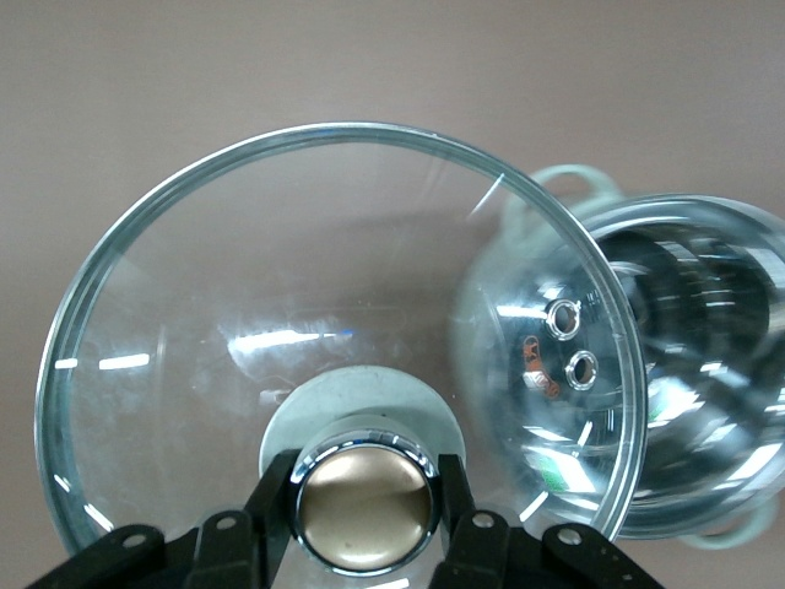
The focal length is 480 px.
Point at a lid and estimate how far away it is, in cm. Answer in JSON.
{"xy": [314, 250], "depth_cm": 38.6}
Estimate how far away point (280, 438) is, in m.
0.16
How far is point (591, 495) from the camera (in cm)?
21.6
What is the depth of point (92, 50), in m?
0.40
